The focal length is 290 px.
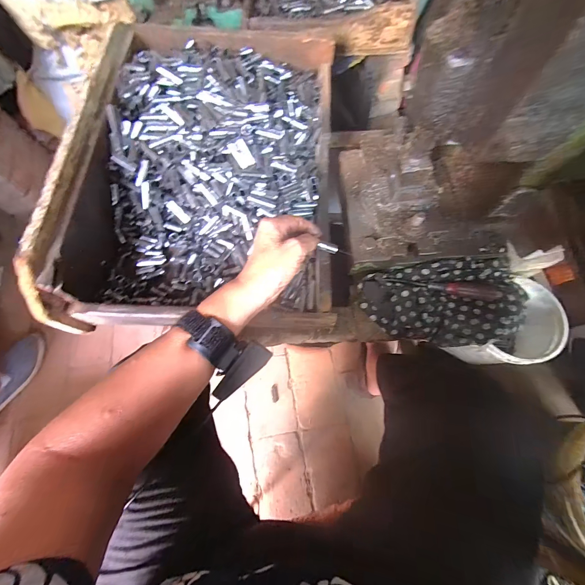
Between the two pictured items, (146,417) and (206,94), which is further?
(206,94)

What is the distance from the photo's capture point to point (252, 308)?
310 millimetres

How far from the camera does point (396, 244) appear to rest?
418 mm

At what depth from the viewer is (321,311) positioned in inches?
15.55

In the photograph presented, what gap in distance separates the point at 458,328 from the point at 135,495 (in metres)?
0.432

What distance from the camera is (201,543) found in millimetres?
311

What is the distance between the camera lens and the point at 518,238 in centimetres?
62.2

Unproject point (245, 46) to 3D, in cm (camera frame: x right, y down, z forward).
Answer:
(-8.0, -42.1, 49.5)

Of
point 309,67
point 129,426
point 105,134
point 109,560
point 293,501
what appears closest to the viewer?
point 129,426

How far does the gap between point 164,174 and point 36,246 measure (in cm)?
19.1

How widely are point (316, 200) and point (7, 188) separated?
91.6 cm

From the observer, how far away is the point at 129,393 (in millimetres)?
250

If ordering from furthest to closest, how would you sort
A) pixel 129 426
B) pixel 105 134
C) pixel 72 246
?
1. pixel 105 134
2. pixel 72 246
3. pixel 129 426

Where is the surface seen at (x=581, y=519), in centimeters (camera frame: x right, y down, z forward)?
(43.9, 34.5, 45.9)

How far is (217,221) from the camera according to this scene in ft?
1.460

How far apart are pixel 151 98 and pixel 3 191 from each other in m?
0.715

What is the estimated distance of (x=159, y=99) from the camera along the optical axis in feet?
1.409

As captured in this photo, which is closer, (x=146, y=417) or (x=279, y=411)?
(x=146, y=417)

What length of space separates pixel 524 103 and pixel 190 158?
0.385 meters

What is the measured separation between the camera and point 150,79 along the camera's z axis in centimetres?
43.2

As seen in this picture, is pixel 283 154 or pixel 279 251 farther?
pixel 283 154

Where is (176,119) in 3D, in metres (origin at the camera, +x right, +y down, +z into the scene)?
(-0.174, -0.258, 0.430)
